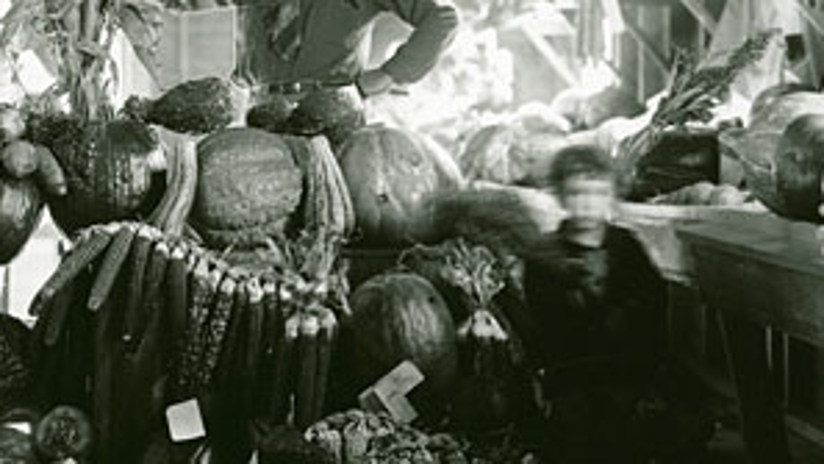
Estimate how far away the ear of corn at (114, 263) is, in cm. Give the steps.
Opposite edges: (130, 225), (90, 310)
Actual size: about 25.6 cm
Size in the image = sqrt((130 - 90)^2 + (310 - 225)^2) = 94 px
Focal length: about 1510 px
Depth = focal length * actual size / size in the image = 1510 * 25.6 / 94 = 411.2 cm
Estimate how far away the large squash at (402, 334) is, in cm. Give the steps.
Opposite edges: (425, 278), (426, 395)
Actual size: about 31.3 cm
Size in the image = sqrt((426 - 425)^2 + (395 - 278)^2) = 117 px
Depth = focal length * actual size / size in the image = 1510 * 31.3 / 117 = 404.0 cm
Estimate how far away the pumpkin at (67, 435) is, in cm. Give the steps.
Opposite edges: (34, 432), (92, 432)
Actual size: about 15.8 cm
Size in the image = 92 - 34 = 58 px
Depth = focal length * actual size / size in the image = 1510 * 15.8 / 58 = 411.3 cm
